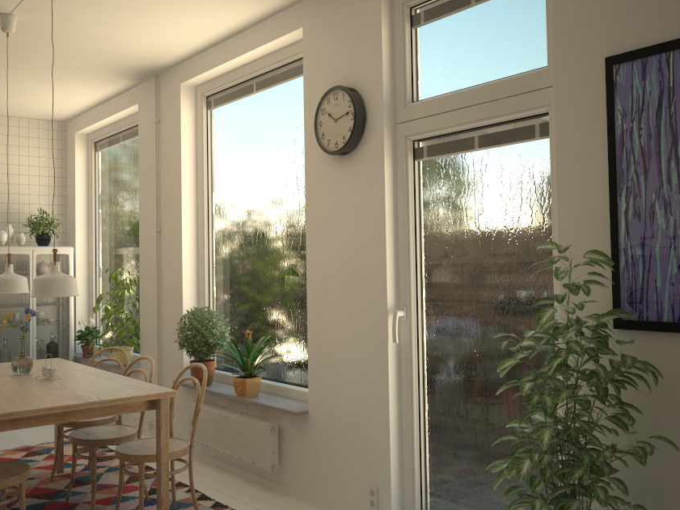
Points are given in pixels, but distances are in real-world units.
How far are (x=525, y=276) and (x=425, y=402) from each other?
87 cm

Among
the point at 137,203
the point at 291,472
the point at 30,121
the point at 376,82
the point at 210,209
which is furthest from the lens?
the point at 30,121

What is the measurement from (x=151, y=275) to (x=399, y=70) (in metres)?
2.99

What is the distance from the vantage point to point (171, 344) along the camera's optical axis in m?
5.47

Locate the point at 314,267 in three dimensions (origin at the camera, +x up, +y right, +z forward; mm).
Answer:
(-73, -148, 4071)

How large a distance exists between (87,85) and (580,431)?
16.2 feet

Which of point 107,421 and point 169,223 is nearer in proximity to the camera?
point 107,421

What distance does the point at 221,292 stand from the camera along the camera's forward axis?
17.1 feet

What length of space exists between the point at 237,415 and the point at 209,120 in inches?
87.2

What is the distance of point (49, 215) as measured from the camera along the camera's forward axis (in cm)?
721

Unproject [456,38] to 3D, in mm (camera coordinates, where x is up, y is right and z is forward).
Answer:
(1028, 551, 3404)

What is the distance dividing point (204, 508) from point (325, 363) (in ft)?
3.49

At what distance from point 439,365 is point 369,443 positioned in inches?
23.0

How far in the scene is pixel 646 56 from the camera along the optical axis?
2549 mm

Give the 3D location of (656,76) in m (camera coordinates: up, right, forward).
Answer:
(0.62, 1.10, 2.53)

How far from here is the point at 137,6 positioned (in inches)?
163

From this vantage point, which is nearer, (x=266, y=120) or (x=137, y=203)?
(x=266, y=120)

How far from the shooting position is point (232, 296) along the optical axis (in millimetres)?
5106

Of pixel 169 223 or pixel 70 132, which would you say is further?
pixel 70 132

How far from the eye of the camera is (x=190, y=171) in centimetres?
539

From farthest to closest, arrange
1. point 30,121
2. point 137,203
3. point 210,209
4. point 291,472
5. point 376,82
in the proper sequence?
1. point 30,121
2. point 137,203
3. point 210,209
4. point 291,472
5. point 376,82

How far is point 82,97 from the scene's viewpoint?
6298 mm

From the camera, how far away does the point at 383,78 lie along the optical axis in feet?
11.9
